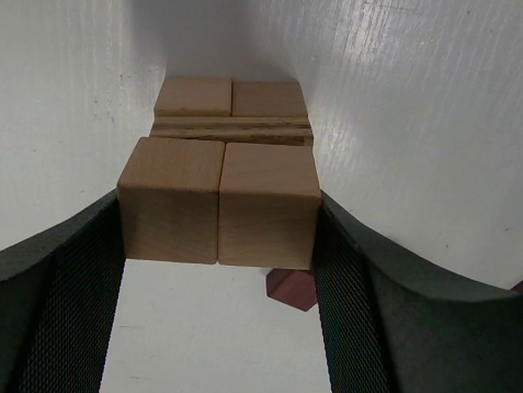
Operator: Moving at the same steady speed straight from the camera, which could the gripper reach first, the tan cube seen at <271, 192> or the reddish block seen at <293, 288>? Answer in JSON.
Robot: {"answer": "the tan cube"}
Operator: Going left to right through the image, is the tan block seen at <170, 178> the first of the tan block seen at <170, 178> and the tan cube seen at <271, 192> you would count? Answer in JSON.
Robot: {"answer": "yes"}
Operator: Measuring horizontal pixel position from the image's left edge, is the tan cube seen at <271, 192> farther from that edge than the tan block seen at <170, 178>? Answer in JSON.
Robot: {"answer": "yes"}
